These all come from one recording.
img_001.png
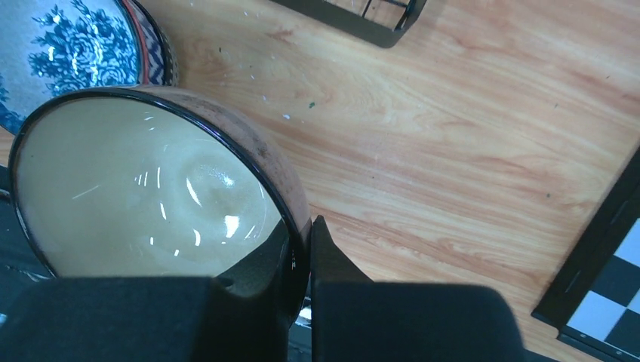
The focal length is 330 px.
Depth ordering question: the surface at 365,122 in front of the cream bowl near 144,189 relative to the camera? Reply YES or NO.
NO

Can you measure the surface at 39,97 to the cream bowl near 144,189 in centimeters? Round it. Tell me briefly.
Looks like 15 cm.

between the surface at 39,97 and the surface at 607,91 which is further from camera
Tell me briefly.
That's the surface at 607,91.

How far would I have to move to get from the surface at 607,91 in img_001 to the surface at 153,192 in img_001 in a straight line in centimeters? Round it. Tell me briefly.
I get 37 cm.

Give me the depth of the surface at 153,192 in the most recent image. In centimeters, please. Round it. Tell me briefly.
Around 17 cm.

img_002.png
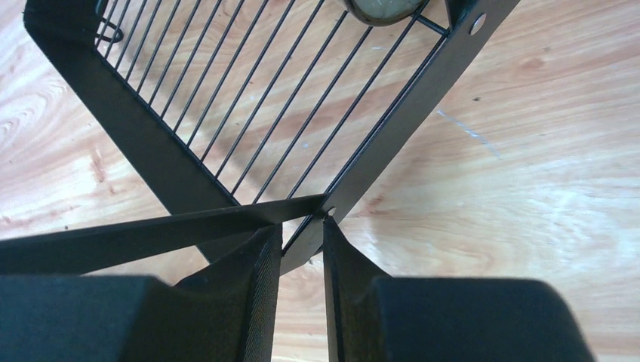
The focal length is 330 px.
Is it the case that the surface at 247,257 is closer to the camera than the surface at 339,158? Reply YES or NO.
YES

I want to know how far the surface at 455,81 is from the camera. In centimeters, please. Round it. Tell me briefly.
The depth is 17 cm.

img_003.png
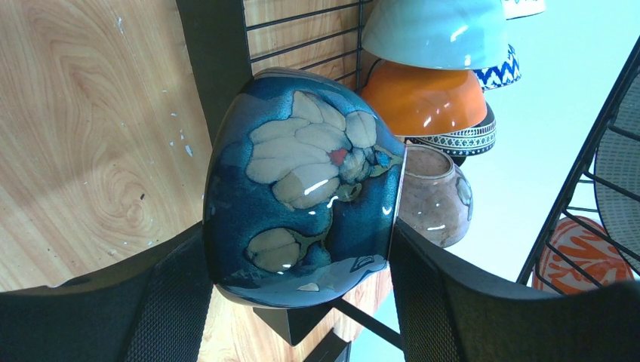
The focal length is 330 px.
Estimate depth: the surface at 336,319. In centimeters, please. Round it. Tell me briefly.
Roughly 55 cm.

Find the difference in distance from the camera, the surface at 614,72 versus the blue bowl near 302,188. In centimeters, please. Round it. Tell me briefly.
Roughly 32 cm farther from the camera.

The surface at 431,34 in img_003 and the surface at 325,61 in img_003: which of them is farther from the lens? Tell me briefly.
The surface at 325,61 in img_003 is the more distant one.

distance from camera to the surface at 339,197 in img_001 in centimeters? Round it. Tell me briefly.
Looks like 31 cm.

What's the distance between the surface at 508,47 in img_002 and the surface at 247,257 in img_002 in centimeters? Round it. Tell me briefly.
That's roughly 16 cm.

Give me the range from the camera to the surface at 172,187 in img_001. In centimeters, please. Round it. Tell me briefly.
It's roughly 18 cm from the lens.

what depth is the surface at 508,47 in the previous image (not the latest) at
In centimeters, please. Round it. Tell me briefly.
16 cm or so.

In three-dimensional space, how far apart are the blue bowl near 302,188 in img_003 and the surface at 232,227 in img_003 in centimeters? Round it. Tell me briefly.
~3 cm

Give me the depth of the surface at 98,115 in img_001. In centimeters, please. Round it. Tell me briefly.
The camera is 13 cm from the surface at 98,115 in img_001.

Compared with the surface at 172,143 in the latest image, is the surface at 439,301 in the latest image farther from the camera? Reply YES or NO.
NO

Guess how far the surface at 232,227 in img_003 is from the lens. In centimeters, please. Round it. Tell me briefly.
11 cm.

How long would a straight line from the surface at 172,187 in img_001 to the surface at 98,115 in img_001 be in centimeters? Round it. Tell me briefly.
It comes to 6 cm.

